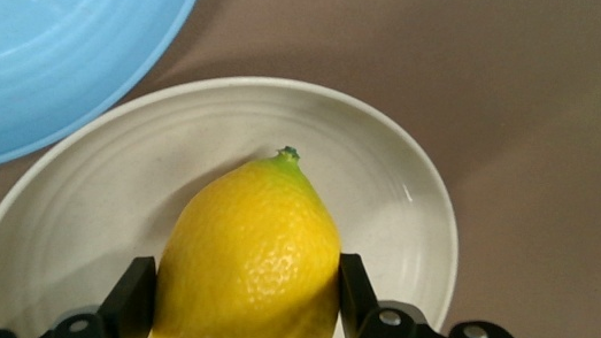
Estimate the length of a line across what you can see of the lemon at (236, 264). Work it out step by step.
Actual size ≈ 5.8 cm
Endpoints: (159, 264), (337, 264)
Size in pixels = 337 - 159 = 178 px
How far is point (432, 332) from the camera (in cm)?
11.2
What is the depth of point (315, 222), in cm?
14.5
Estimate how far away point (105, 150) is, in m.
0.159
